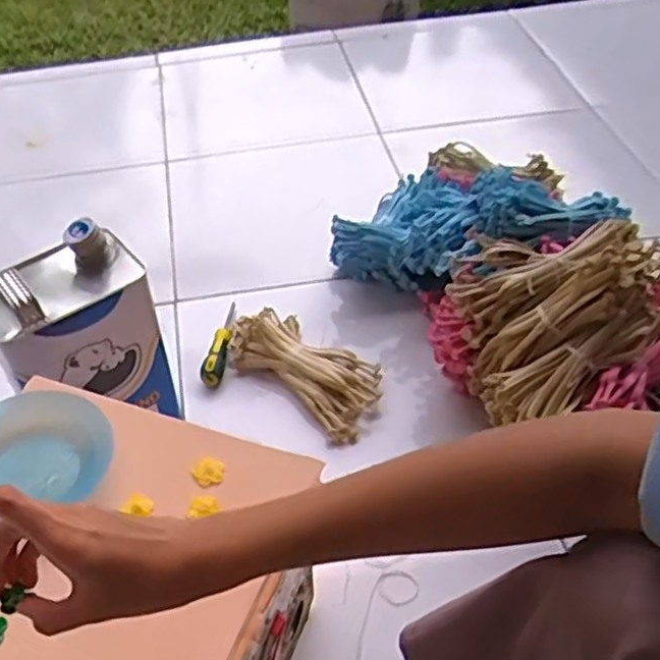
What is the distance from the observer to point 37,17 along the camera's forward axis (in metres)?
2.18

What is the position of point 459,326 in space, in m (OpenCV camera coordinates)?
(0.142, -0.001, 0.819)

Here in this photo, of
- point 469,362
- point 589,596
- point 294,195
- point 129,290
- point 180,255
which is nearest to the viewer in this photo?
point 589,596

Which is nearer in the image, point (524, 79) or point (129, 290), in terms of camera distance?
point (129, 290)

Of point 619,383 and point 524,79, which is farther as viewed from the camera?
point 524,79

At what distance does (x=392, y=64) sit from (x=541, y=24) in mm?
313

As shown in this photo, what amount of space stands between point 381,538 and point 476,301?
47.9cm

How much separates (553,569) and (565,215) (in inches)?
24.38

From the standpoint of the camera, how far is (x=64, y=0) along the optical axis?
2.24 metres

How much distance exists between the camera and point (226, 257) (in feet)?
5.23

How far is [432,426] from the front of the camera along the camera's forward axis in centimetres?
96.6

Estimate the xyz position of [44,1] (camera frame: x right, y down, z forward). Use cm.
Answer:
(-87.5, -98.8, 225.1)

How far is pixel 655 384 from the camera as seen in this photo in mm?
806

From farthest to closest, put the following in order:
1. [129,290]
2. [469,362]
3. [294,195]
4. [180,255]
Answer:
[180,255] > [294,195] > [469,362] > [129,290]

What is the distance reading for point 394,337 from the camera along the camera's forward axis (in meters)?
1.04

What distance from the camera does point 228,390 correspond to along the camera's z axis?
0.90 meters

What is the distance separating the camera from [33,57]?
6.912ft

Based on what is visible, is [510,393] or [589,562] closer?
[589,562]

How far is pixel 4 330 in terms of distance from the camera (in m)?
0.71

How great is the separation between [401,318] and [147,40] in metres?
1.53

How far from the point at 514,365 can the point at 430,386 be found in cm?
24.3

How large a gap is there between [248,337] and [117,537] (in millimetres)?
571

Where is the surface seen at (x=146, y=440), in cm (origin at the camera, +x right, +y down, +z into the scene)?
(-14.5, 8.7, 54.9)
